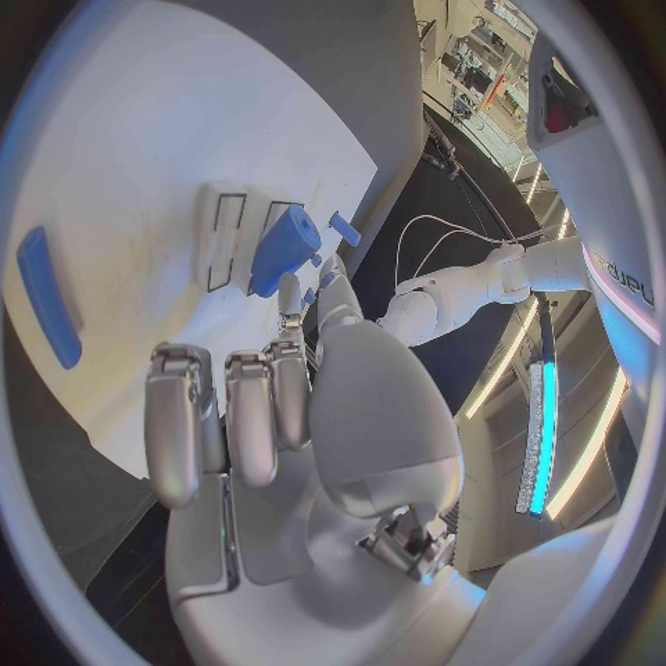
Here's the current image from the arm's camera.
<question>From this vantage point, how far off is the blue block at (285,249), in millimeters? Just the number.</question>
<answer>121</answer>
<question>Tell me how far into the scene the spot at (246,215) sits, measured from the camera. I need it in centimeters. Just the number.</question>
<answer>10.2</answer>
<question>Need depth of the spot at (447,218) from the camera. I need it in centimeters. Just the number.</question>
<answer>57.3</answer>
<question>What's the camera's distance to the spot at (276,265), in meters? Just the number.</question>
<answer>0.131</answer>
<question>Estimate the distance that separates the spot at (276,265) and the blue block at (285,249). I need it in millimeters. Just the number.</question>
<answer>14</answer>
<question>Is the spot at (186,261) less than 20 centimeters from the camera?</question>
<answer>yes</answer>
